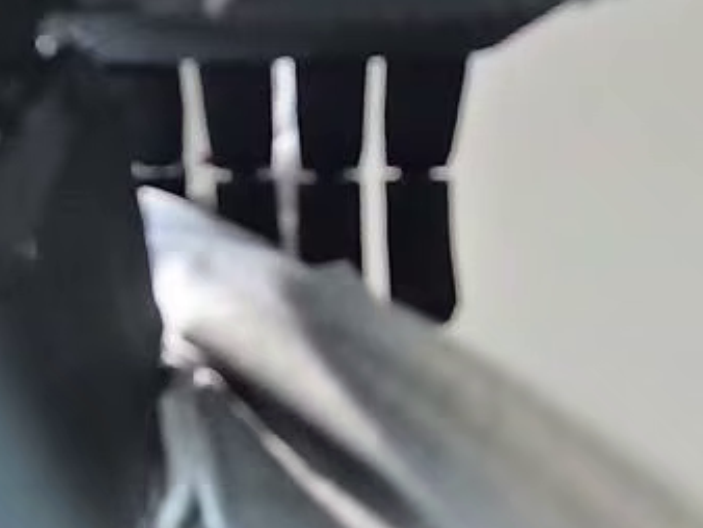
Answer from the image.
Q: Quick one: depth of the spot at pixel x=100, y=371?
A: 7.2 centimetres or so.
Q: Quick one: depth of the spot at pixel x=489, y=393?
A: 10.1 centimetres or so.
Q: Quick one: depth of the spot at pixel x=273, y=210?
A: 12.1 centimetres or so.
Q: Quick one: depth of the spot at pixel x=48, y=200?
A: 5.9 centimetres or so.
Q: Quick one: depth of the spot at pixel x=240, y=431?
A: 9.7 centimetres or so.
